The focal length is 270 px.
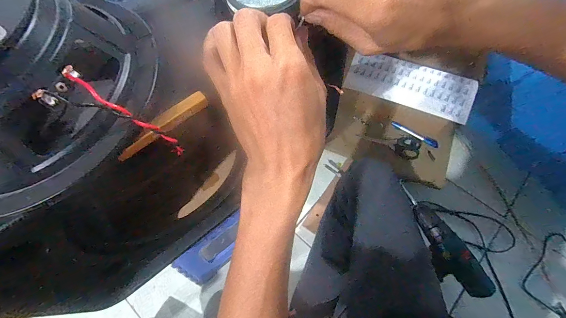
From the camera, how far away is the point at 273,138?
0.201m

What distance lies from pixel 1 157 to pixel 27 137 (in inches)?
0.71

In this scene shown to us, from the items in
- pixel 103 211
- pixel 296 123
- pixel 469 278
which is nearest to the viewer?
pixel 296 123

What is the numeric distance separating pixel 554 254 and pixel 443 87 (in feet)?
1.760

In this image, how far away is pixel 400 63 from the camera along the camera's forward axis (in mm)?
602

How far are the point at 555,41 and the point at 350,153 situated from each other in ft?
1.760

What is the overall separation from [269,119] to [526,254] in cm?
84.2

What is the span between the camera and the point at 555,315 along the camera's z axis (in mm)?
636

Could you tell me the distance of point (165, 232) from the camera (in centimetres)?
44.1

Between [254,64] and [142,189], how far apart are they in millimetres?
336

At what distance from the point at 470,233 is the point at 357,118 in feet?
1.369

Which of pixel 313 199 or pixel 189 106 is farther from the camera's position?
pixel 313 199

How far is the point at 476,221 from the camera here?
0.723 meters

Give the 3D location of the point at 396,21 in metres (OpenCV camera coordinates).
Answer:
(0.081, -0.099, 0.196)

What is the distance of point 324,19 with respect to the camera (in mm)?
231

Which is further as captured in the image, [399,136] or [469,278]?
[399,136]

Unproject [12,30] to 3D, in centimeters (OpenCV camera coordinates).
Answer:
(-15.6, -7.4, 15.8)

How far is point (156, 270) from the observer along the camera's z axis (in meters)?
0.419

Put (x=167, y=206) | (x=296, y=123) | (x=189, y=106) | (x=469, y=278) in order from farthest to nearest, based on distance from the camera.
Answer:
(x=469, y=278) > (x=167, y=206) > (x=189, y=106) > (x=296, y=123)

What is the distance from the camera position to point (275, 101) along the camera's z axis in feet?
0.612

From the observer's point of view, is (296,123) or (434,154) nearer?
(296,123)

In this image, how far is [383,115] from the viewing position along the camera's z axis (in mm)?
759

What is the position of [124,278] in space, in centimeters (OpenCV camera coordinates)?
(-22.3, 16.8, 38.5)
